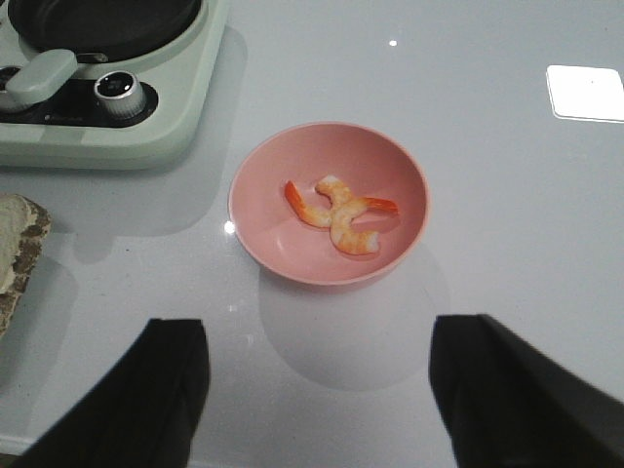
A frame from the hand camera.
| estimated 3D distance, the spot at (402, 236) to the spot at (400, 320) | 5.9 centimeters. |
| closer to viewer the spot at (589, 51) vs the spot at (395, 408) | The spot at (395, 408). |
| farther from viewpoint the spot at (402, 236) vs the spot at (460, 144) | The spot at (460, 144). |
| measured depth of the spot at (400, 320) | 33.5 centimeters. |
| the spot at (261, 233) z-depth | 35.0 centimeters. |
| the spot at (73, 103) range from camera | 37.2 centimeters. |
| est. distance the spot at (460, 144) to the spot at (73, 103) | 31.8 centimeters. |
